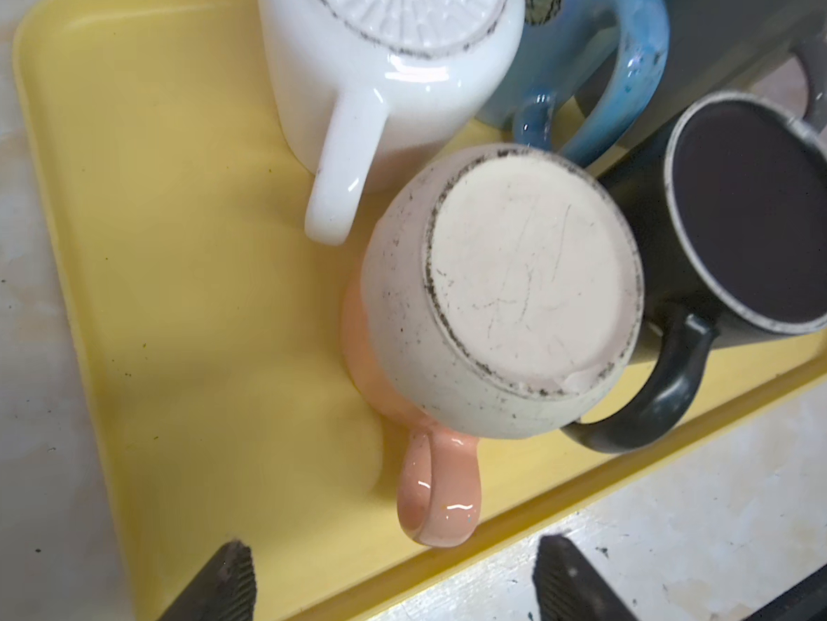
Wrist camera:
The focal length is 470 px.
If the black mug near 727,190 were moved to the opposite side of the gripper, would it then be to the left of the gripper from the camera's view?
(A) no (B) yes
(B) yes

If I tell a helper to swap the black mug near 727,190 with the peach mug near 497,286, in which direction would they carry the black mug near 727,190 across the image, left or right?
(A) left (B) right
(A) left

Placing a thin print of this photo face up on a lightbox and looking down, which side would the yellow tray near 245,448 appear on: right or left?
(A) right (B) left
(B) left

